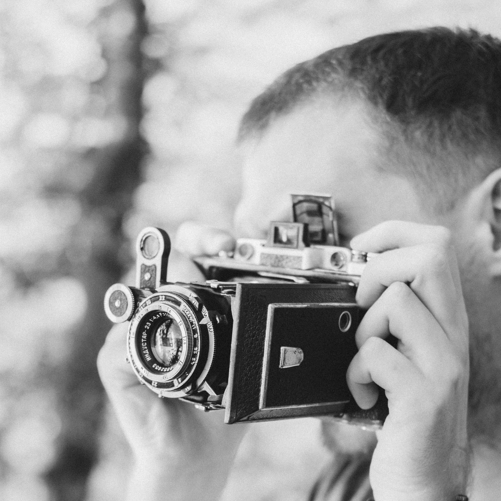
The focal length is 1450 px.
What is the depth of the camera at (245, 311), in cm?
78.7
